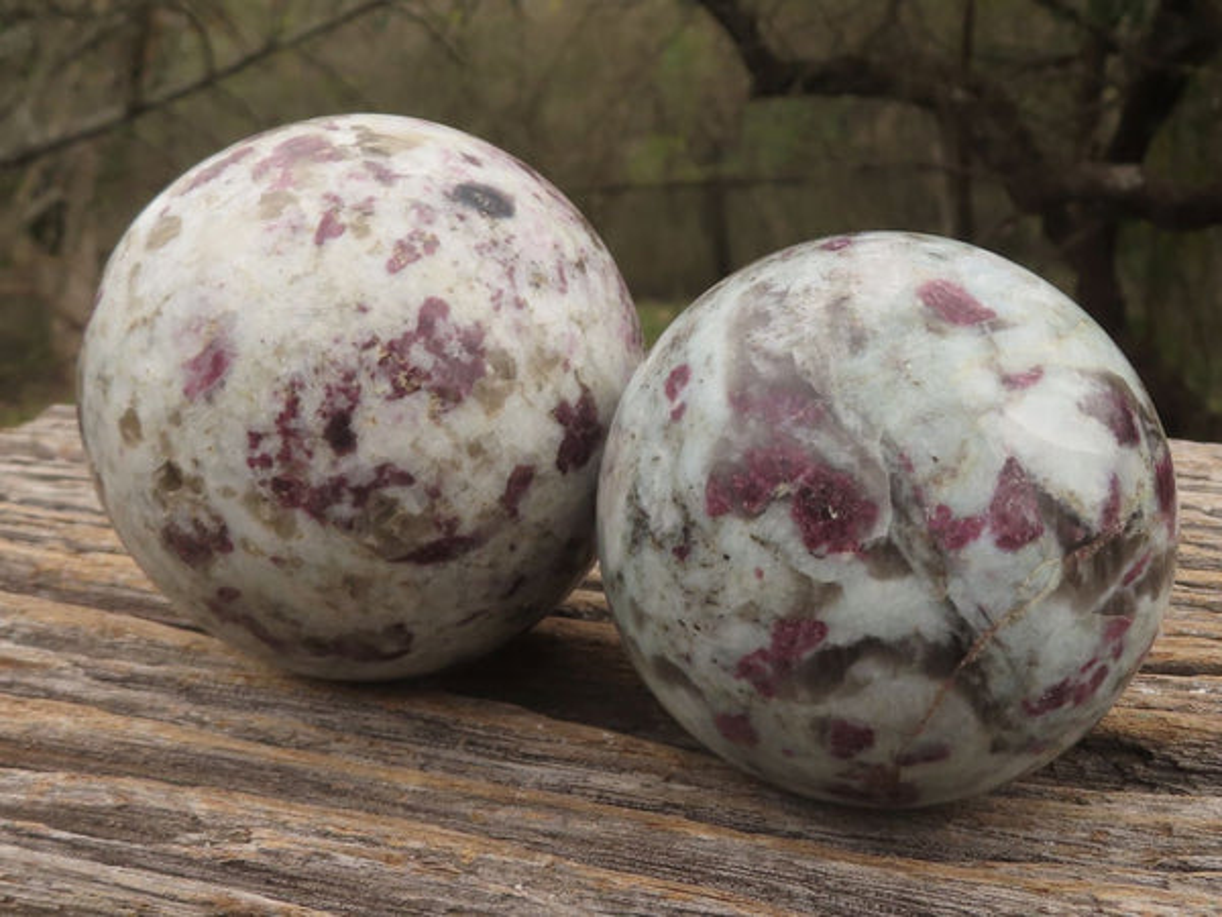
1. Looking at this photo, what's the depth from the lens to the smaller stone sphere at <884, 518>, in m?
Roughly 0.220 m from the viewpoint.
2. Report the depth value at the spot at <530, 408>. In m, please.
Around 0.251 m.
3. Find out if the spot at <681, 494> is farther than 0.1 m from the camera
Yes
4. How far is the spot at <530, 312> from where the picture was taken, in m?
It's roughly 0.252 m from the lens.
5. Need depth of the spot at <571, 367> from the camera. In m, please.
It's about 0.255 m away.
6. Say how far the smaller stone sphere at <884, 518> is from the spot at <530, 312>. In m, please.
~0.056 m
